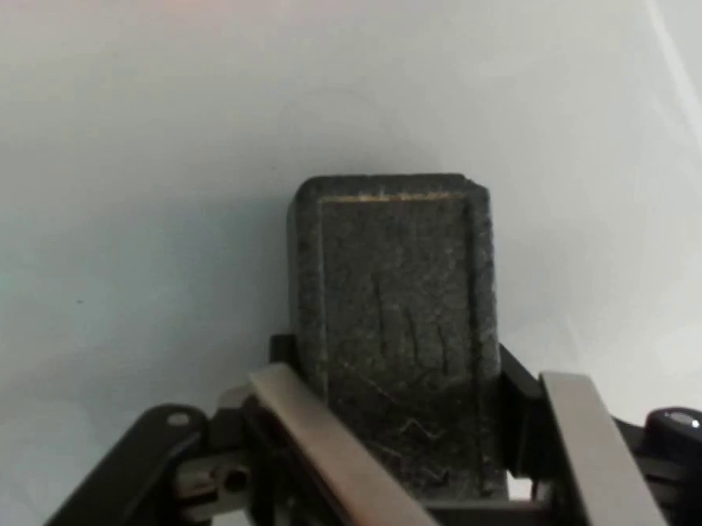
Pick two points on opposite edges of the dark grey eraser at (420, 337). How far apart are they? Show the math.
Physical size ≈ 4.9 cm
Edges: (295, 343), (497, 334)
Size in the image = √((497 - 295)² + (343 - 334)²) = 202 px
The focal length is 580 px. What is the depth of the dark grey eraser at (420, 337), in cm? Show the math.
Distance from the camera = focal length · physical size / size in the image = 580 · 4.9 / 202 = 14.1 cm
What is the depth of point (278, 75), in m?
0.180
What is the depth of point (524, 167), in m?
0.180
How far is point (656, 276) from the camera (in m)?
0.180
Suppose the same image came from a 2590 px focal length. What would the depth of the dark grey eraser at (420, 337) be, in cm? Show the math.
Distance from the camera = focal length · physical size / size in the image = 2590 · 4.9 / 202 = 62.8 cm
